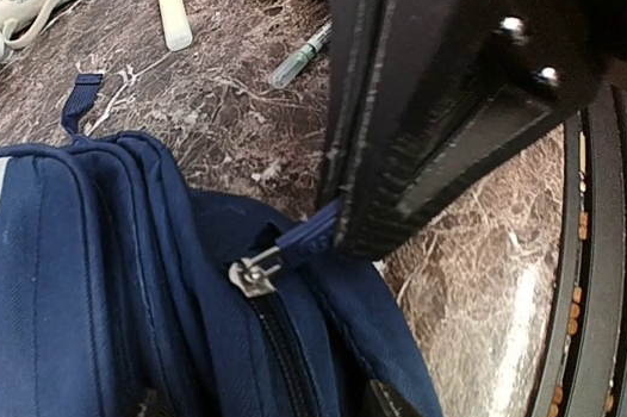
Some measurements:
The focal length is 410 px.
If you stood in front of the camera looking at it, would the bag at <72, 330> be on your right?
yes

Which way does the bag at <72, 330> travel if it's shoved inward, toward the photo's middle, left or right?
right

